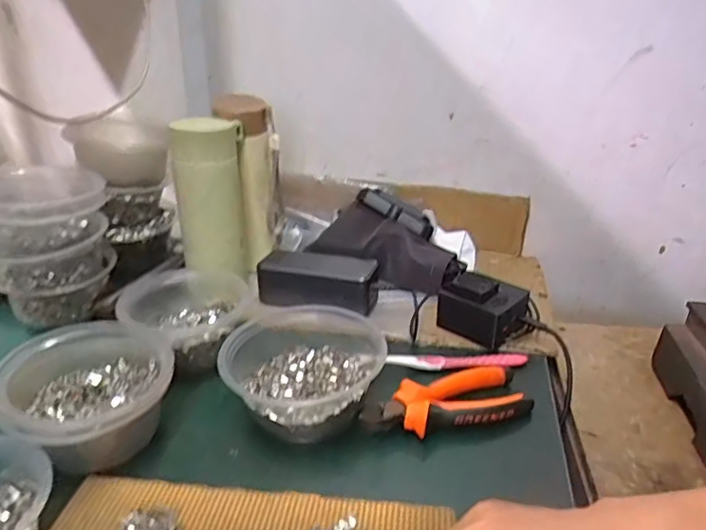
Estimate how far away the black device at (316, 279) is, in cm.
63.5
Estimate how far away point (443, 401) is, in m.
0.481
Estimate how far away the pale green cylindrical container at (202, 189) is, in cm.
59.4
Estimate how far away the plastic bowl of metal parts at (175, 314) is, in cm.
53.5
